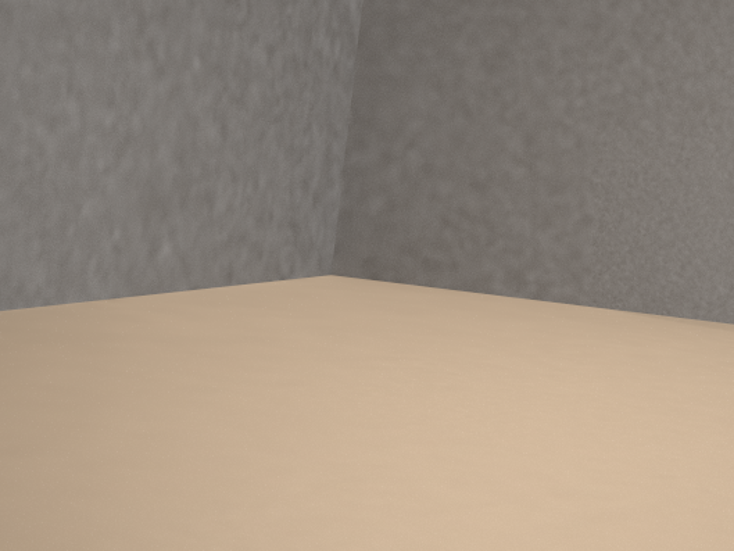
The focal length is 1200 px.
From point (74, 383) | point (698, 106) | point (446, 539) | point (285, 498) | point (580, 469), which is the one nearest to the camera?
point (446, 539)

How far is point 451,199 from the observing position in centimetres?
609

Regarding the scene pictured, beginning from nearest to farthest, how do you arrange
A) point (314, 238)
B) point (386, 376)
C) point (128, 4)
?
1. point (386, 376)
2. point (128, 4)
3. point (314, 238)

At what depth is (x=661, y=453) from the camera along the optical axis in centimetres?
269

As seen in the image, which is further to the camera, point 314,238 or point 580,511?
point 314,238

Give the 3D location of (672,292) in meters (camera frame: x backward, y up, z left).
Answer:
(-5.70, -0.09, -1.41)

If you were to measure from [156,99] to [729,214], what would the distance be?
269 centimetres

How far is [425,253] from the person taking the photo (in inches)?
242

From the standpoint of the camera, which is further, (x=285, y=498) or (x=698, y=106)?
(x=698, y=106)

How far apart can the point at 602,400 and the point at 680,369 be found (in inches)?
31.1

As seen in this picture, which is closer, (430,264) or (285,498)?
(285,498)

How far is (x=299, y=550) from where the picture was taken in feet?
6.11

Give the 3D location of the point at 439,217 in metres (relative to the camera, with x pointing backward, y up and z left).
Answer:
(-6.12, 0.28, -0.35)

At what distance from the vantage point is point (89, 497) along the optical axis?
2.04 meters

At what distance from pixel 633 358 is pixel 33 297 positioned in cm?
196

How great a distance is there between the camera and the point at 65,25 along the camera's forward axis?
402 cm

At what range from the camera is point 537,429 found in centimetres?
284

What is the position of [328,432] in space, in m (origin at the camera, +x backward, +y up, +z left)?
(-2.64, -0.30, 0.07)

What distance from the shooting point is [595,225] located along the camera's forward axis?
5821mm

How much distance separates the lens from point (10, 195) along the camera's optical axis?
3.94 meters

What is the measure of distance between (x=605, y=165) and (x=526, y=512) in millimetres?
3849

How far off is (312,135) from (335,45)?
48 cm

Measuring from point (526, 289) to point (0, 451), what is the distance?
3937 mm
